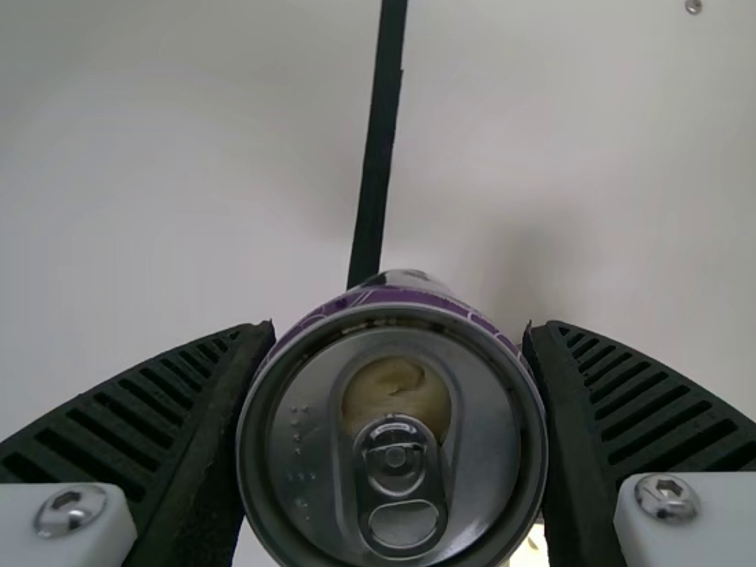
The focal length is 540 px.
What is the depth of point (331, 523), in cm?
9.5
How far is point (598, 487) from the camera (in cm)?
7.3
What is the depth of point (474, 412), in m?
0.096
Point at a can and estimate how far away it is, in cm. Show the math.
Position in the image: (392, 439)
Edge pixels: (276, 343), (507, 555)
Span in the image = sqrt((507 - 276)^2 + (555 - 343)^2) = 314 px
Actual span ≈ 5.6 cm
Distance = focal length * actual span / span in the image = 540 * 5.6 / 314 = 9.6 cm
